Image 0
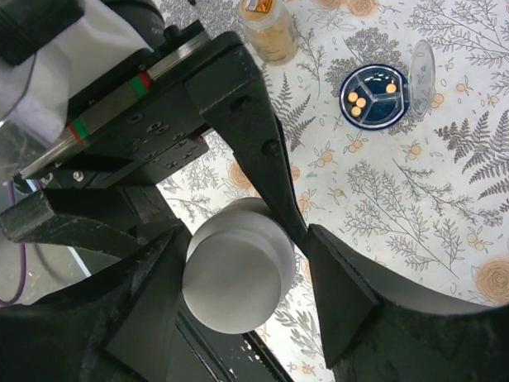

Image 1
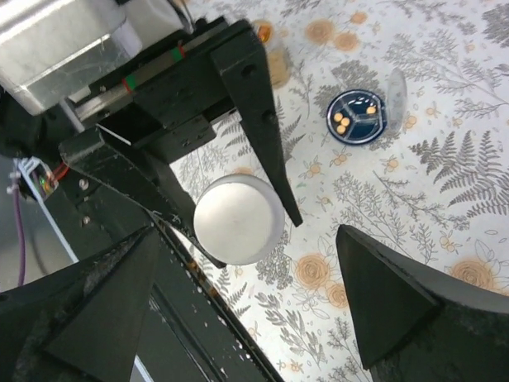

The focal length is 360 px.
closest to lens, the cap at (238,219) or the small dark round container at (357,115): the cap
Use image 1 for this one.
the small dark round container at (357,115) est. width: 7 centimeters
